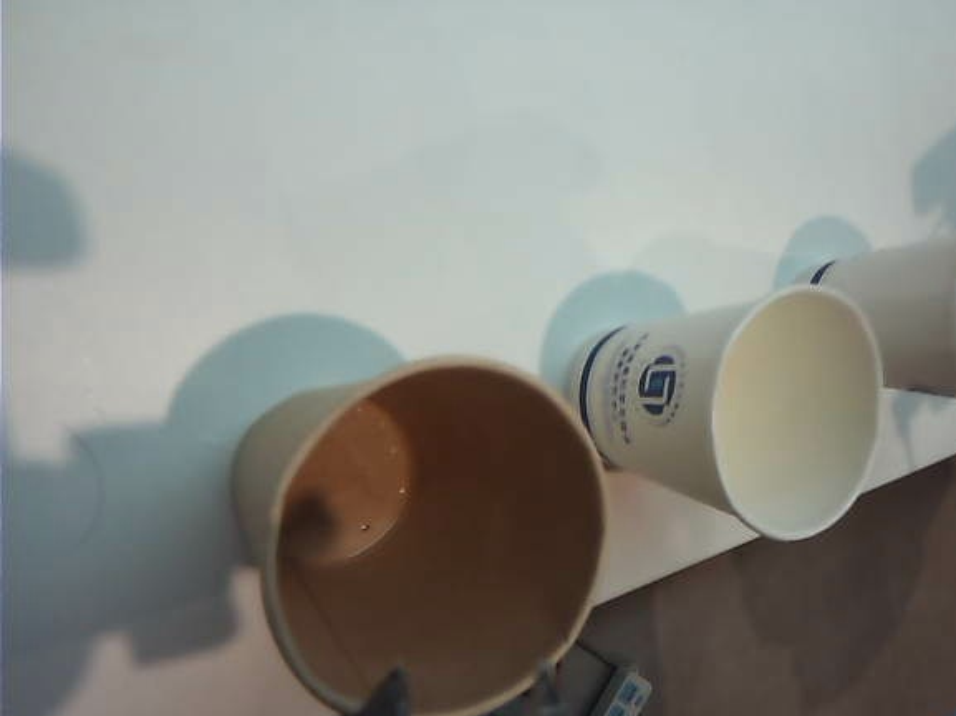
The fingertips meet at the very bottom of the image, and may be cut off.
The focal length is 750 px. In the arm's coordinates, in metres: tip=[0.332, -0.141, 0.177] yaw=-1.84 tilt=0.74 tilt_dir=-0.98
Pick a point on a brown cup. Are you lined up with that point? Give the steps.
Brown cup: pixel (421, 501)
Where the gripper would land, going straight down: (252, 535)
Offset right in the image ≈ 0.050 m
Offset up in the image ≈ 0.009 m
Image right, in the arm's axes = (cos(yaw), sin(yaw)) = (cos(-1.84), sin(-1.84)) = (-0.266, -0.964)
Image up, in the arm's axes = (-sin(yaw), cos(yaw)) = (0.964, -0.266)
Move = offset right * image right + offset up * image up = 0.050 * (-0.266, -0.964) + 0.009 * (0.964, -0.266) = (-0.005, -0.051) m
New position = tip + move = (0.332, -0.141) + (-0.005, -0.051) = (0.327, -0.192) m
Distance to move = sqrt((-0.005)^2 + (-0.051)^2) = 0.051 m
Lined up (within 0.02 m)? 0.051 >= 0.02, so no
